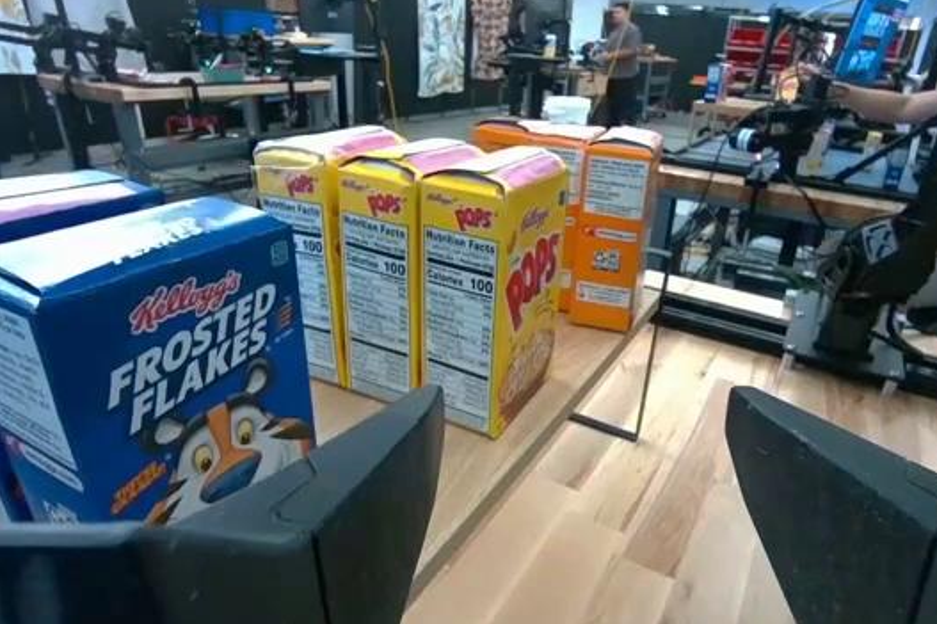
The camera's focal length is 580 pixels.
Which way is the blue cereal box at (136, 333) from the gripper, left or right?
left

The gripper must shift which way to line up with the orange box at (621, 157), left or right?
right

Which way to the end yellow box at (297, 160) from the tool tip, left or right?
left

Along the approach vector, what's the offset from the TCP to the orange box at (621, 157)? Roughly is fine.
10 inches

How far above or below the gripper's pointing line does the orange box at (621, 157) sit in the in-hand camera? Roughly is fine.
up: 1 inch

